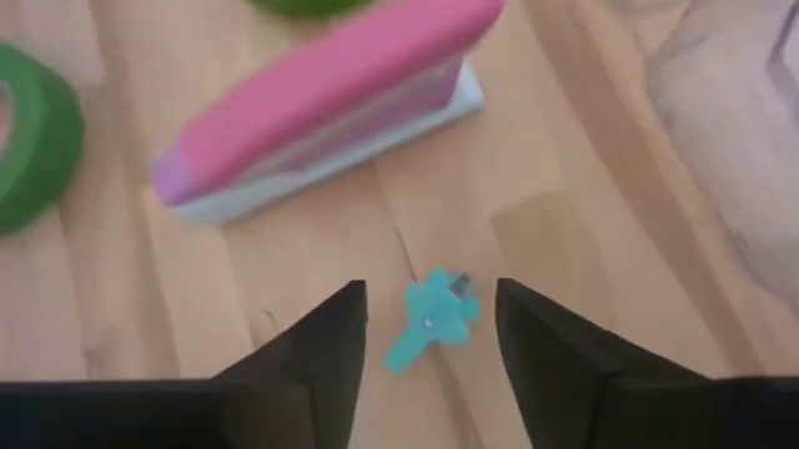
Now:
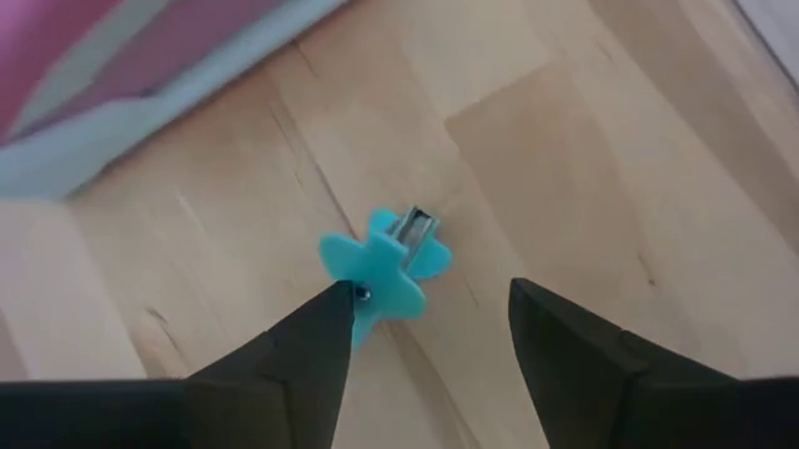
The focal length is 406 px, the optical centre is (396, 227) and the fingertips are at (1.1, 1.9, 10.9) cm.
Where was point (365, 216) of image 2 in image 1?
[427, 273]
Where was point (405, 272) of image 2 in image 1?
[458, 316]
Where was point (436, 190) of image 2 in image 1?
[478, 263]
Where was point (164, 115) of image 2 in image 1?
[308, 181]
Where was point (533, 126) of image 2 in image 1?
[548, 229]
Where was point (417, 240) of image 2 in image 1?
[463, 294]
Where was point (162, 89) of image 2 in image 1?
[311, 167]
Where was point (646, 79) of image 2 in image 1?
[628, 206]
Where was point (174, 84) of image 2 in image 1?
[317, 164]
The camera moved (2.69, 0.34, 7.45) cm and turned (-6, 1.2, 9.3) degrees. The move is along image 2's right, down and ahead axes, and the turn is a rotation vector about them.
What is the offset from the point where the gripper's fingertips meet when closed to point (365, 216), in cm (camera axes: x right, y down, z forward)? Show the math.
In image 1: (427, 273)
Lens distortion: small
Corrected for the turn = (427, 273) rotated by (6, -1.2, -9.3) degrees = (422, 226)
Disparity in x = 422 - 365 = 57 px
Pixels from centre = 422 - 396 = 26 px
Depth = (focal length * move right - pixels from centre * move ahead) / disparity = (406 * 2.69 - 26 * 7.45) / 57 = (1092.14 - 193.7) / 57 = 898.44 / 57 = 15.8 cm
Right of the camera = (x - centre x) * depth / focal length = (365 - 396) * 15.8 / 406 = -1.2 cm
Down from the camera = (y - centre y) * depth / focal length = (216 - 227) * 15.8 / 406 = -0.4 cm
Offset = (right, down, depth) - fingertips = (-1.2, -0.4, 15.8) - (1.1, 1.9, 10.9) = (-2.3, -2.3, 4.9) cm
Would the fingertips close on that exact spot? no
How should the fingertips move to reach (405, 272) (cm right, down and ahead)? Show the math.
In image 1: (458, 316)
Lens distortion: small
Corrected for the turn = (458, 316) rotated by (6, -1.2, -9.3) degrees = (458, 262)
Disparity in x = 458 - 405 = 53 px
Pixels from centre = 458 - 396 = 62 px
Depth = (focal length * move right - pixels from centre * move ahead) / disparity = (406 * 2.69 - 62 * 7.45) / 53 = (1092.14 - 461.9) / 53 = 630.24 / 53 = 11.9 cm
Right of the camera = (x - centre x) * depth / focal length = (405 - 396) * 11.9 / 406 = 0.3 cm
Down from the camera = (y - centre y) * depth / focal length = (272 - 227) * 11.9 / 406 = 1.3 cm
Offset = (right, down, depth) - fingertips = (0.3, 1.3, 11.9) - (1.1, 1.9, 10.9) = (-0.8, -0.6, 1.0) cm
Would the fingertips close on that exact spot? maybe
